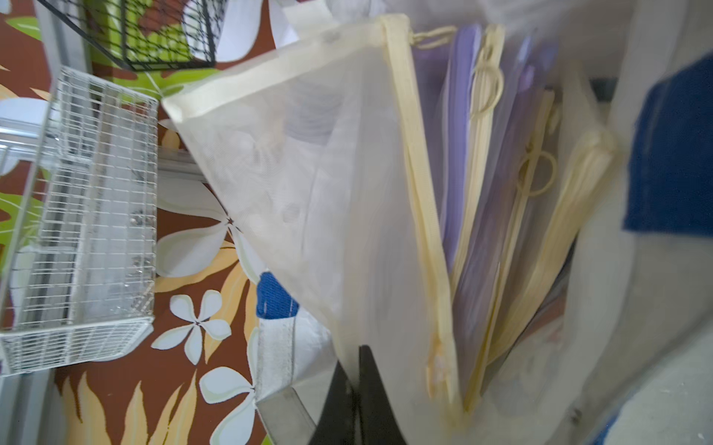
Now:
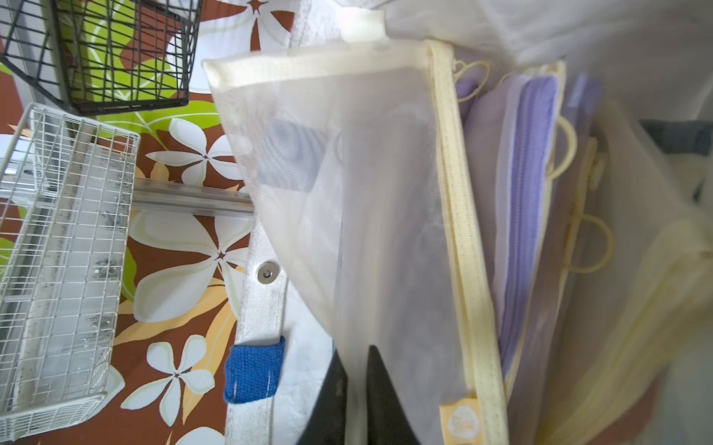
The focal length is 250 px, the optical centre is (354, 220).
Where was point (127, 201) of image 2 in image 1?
[152, 160]
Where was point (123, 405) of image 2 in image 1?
[153, 345]
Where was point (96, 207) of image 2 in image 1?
[127, 164]
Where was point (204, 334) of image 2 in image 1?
[219, 289]
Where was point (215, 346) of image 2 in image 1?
[230, 300]
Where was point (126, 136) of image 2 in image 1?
[145, 101]
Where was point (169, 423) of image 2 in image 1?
[194, 362]
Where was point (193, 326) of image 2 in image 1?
[209, 283]
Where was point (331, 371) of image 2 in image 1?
on the gripper
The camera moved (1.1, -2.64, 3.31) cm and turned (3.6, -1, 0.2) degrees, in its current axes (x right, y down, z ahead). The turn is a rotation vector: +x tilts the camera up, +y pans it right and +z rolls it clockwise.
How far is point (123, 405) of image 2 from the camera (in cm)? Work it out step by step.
Match in image 1: (153, 345)
Lens distortion: small, but non-square pixels can throw off triangulation
Depth ≈ 29.4 cm
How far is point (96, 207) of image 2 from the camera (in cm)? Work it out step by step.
Match in image 1: (127, 164)
Lens distortion: small
Without the rotation = (127, 164) rotated by (-3.6, 1, -0.2) degrees = (137, 182)
Disparity in x = 137 - 96 = 41 px
Pixels from centre = 137 - 354 = -217 px
Depth = (focal length · move right - pixels from centre · move ahead) / disparity = (250 · 1.1 - (-217) · 3.31) / 41 = (275 - (-718.27)) / 41 = 993.27 / 41 = 24.2 cm
